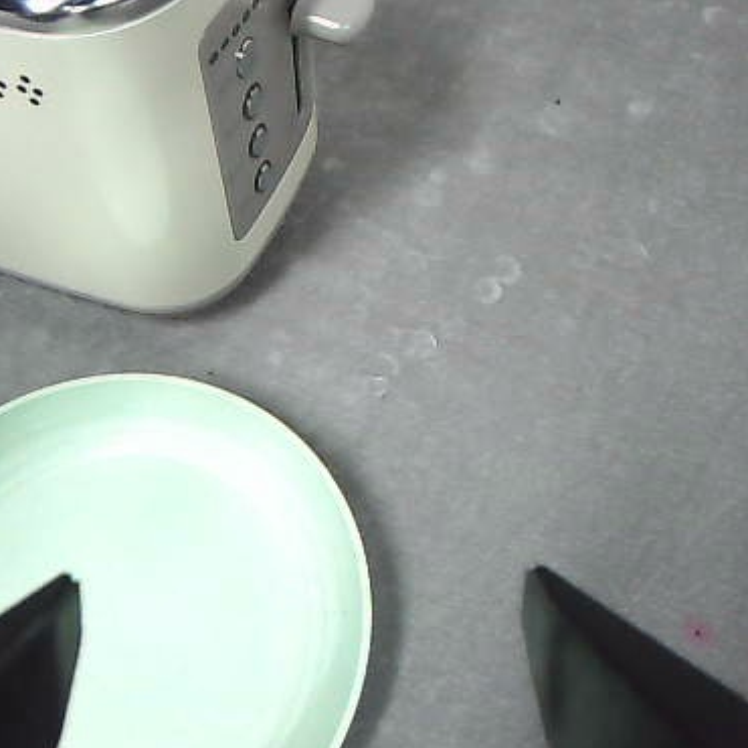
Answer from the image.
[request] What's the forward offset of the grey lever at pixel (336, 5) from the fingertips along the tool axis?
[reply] 27.2 centimeters
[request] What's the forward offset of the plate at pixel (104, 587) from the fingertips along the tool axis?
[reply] 20.8 centimeters
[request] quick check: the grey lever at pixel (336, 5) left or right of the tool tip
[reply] Right
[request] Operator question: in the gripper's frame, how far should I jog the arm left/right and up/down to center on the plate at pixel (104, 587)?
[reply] 8.0 centimeters to the left; 13.8 centimeters down
